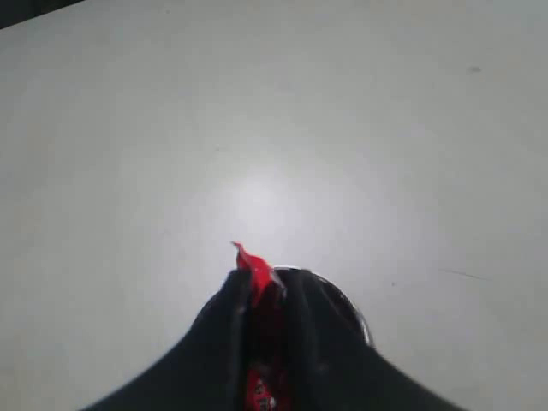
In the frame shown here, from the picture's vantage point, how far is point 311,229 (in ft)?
0.87

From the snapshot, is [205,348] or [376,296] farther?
[376,296]

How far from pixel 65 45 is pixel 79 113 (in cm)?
16.1

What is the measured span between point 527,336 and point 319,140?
0.578 ft

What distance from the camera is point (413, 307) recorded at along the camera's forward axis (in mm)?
220

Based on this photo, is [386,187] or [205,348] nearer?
[205,348]

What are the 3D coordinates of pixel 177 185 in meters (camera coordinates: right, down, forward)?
(-0.071, -0.002, 0.317)

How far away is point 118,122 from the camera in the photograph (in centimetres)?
38.7

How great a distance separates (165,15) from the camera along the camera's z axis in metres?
0.51

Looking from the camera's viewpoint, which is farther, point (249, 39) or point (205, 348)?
point (249, 39)

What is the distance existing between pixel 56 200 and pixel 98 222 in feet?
0.17

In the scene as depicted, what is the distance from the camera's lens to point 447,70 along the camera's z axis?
332 millimetres

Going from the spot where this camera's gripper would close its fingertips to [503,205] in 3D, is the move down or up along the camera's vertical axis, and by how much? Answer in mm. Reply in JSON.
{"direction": "up", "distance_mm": 22}

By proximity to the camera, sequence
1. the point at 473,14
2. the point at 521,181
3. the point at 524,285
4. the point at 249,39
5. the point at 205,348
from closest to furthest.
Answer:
the point at 205,348, the point at 524,285, the point at 521,181, the point at 473,14, the point at 249,39

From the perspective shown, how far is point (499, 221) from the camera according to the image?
24.0cm

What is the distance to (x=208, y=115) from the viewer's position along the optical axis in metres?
0.36

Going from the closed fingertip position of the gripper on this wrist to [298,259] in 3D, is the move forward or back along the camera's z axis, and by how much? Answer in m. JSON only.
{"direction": "forward", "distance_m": 0.133}

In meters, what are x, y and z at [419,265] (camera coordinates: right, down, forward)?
(0.081, 0.043, 0.234)

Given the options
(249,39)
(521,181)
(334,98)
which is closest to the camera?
(521,181)

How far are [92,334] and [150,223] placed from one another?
8.0cm

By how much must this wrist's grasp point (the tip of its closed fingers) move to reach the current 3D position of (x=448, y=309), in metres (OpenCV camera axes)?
(0.090, 0.030, 0.095)

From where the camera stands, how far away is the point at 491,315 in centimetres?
20.9

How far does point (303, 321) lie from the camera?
8.8cm

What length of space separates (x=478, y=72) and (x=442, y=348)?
216 mm

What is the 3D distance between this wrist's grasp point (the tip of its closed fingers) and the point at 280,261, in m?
0.14

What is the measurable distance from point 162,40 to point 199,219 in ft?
0.88

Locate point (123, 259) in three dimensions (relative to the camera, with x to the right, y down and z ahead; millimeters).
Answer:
(-99, 48, 283)
